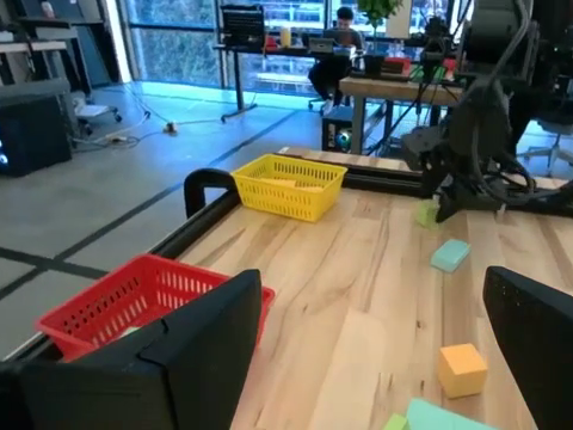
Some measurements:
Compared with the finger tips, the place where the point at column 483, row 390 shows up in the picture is lower.
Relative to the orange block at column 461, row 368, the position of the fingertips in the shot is higher.
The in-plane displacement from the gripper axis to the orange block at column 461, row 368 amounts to 90 mm to the right and 164 mm down.
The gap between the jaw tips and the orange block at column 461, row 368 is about 243 mm.
